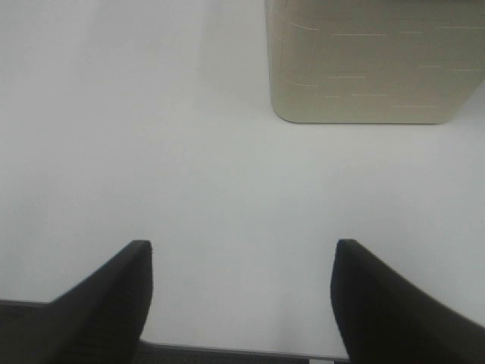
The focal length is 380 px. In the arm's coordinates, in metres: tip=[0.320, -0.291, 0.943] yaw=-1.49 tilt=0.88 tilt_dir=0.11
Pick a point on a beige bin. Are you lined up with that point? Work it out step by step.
Beige bin: at (371, 68)
Going straight down, the gripper lands at: (245, 336)
Error right in the picture ~ 0.117 m
Error up in the picture ~ 0.213 m
Picture right, in the arm's axes = (cos(yaw), sin(yaw)) = (cos(-1.49), sin(-1.49)) = (0.081, -0.997)
Picture up, in the arm's axes = (-sin(yaw), cos(yaw)) = (0.997, 0.081)
Move = error right * picture right + error up * picture up = 0.117 * (0.081, -0.997) + 0.213 * (0.997, 0.081) = (0.222, -0.099) m
Target = tip + move = (0.320, -0.291) + (0.222, -0.099) = (0.542, -0.390) m
Length of the move = sqrt(0.222**2 + (-0.099)**2) = 0.243 m
Lined up (within 0.02 m)? 0.243 >= 0.02, so no
